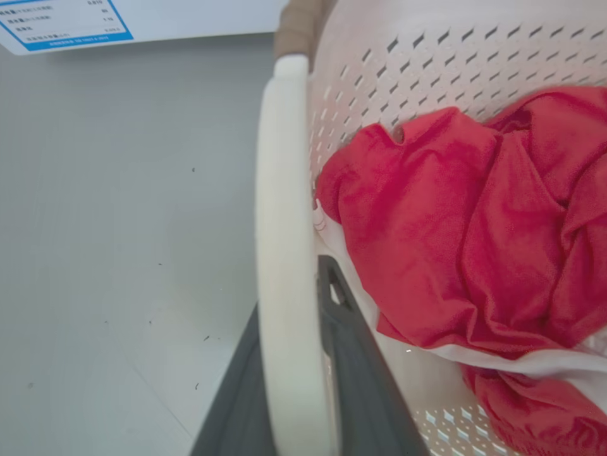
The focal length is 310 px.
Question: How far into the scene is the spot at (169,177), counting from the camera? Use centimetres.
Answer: It's roughly 21cm from the lens.

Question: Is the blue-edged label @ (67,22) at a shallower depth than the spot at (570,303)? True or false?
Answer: False

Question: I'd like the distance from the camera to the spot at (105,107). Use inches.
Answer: About 8in.

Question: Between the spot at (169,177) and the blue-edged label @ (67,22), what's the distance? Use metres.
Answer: Roughly 0.11m.

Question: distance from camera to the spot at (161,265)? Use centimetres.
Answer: Maybe 20cm.

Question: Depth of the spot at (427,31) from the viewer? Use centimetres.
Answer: Roughly 15cm.

